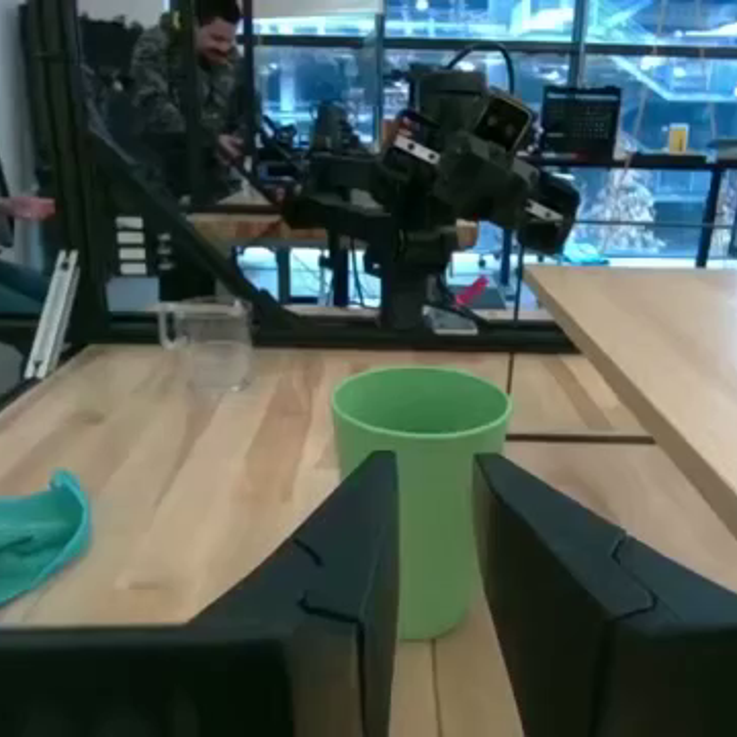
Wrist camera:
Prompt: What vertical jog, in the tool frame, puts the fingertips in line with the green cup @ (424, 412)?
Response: down 3.8 inches

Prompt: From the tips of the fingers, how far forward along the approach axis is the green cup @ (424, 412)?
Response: about 9.6 inches

